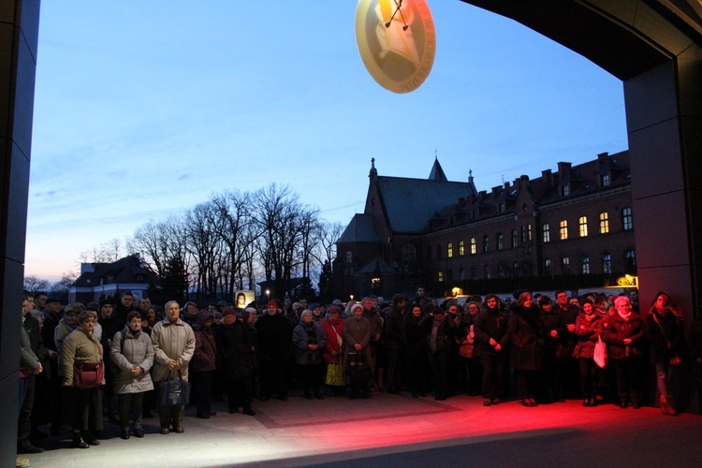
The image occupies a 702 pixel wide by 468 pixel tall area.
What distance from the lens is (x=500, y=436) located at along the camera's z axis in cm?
841

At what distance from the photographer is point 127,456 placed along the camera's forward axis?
306 inches

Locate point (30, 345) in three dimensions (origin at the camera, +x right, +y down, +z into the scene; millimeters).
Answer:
(-4228, 1475, 8242)

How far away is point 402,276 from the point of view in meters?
79.9

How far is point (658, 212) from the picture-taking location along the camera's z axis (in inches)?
417

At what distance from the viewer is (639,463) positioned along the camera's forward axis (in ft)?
22.3

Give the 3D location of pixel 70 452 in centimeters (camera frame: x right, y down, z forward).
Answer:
(-364, 284, 812)

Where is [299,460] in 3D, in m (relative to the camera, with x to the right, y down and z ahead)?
(-0.60, 2.65, 7.30)

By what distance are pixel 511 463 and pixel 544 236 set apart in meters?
59.0

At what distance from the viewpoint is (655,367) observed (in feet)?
33.9

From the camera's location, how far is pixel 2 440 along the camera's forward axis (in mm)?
5395

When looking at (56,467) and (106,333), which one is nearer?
(56,467)

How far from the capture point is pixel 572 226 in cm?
5900

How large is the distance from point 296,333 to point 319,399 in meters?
1.40

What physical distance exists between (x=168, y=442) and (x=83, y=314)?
212cm

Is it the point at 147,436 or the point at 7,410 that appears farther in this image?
the point at 147,436

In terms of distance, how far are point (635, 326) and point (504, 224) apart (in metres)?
60.5

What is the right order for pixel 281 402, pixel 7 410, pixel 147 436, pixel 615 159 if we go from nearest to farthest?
1. pixel 7 410
2. pixel 147 436
3. pixel 281 402
4. pixel 615 159

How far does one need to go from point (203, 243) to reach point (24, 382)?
5961cm

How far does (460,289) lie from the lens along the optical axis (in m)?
56.4

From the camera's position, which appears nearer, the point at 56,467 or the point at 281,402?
the point at 56,467

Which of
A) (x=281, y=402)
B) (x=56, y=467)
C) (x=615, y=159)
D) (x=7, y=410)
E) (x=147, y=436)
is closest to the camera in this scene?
(x=7, y=410)

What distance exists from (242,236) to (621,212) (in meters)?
36.5
